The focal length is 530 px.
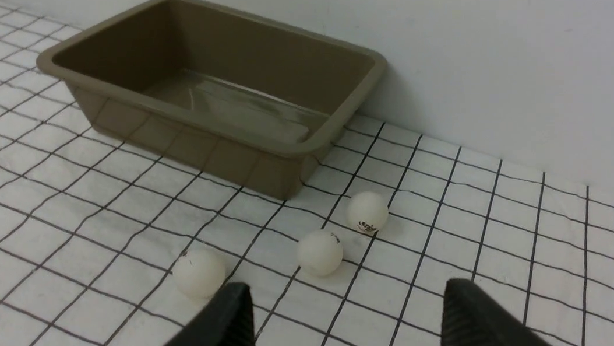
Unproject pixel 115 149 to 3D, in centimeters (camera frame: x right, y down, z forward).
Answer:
(-17.5, -2.1, 49.5)

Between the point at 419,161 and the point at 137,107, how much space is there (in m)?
0.26

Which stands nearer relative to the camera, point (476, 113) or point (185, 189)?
point (185, 189)

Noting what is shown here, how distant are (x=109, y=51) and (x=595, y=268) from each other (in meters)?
0.50

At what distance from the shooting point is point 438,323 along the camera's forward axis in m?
0.39

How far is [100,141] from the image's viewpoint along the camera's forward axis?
0.50 metres

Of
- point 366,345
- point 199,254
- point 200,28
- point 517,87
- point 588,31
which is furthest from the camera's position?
point 200,28

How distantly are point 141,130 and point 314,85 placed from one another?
7.69 inches

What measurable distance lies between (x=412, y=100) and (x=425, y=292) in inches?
9.94

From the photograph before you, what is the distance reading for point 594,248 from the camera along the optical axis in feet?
1.43

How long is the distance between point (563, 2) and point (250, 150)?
311 millimetres

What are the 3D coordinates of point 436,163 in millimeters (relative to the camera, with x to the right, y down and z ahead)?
(122, -9, 496)

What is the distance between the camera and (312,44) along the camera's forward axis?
1.842ft

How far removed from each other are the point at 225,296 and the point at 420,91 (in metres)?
0.50

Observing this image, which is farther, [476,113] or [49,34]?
[49,34]

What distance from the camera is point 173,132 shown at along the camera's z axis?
0.46 meters

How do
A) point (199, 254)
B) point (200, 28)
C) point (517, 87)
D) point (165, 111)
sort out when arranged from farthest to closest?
point (200, 28)
point (517, 87)
point (165, 111)
point (199, 254)

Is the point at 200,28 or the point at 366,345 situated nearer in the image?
the point at 366,345

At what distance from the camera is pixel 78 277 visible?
1.333 feet

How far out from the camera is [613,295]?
1.329 feet

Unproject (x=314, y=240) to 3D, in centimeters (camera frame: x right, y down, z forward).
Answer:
(0.6, 5.2, 41.2)

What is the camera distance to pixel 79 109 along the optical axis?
53.1 cm

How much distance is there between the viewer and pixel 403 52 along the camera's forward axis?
558 millimetres
